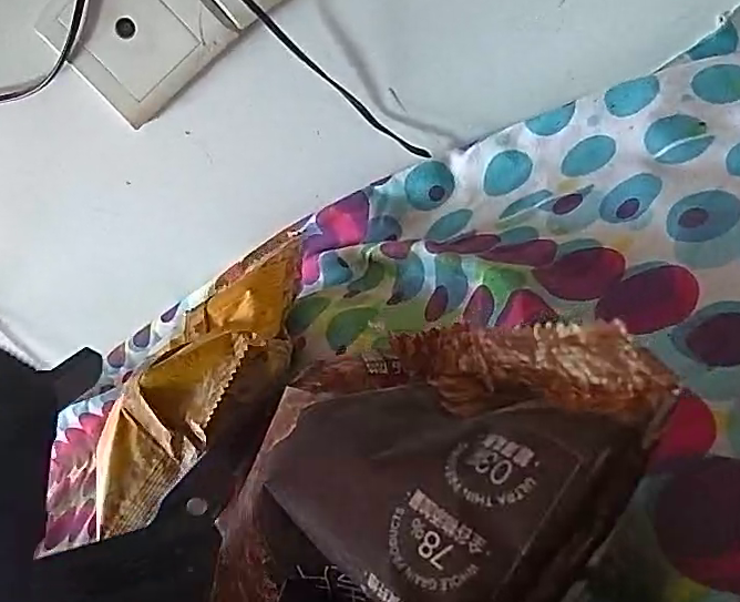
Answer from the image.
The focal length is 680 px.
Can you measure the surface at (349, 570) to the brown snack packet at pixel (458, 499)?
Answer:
0.8 inches
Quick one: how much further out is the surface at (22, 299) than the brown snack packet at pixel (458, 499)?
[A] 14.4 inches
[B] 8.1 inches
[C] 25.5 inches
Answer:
[A]
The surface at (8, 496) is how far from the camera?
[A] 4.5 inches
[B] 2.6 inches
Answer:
[A]
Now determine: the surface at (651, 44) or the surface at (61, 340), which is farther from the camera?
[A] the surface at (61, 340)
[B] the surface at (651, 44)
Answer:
[A]
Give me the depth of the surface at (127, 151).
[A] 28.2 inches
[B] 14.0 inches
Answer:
[B]
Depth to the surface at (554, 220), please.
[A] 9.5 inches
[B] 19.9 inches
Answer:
[A]
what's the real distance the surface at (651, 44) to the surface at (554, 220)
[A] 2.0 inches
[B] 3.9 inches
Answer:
[B]
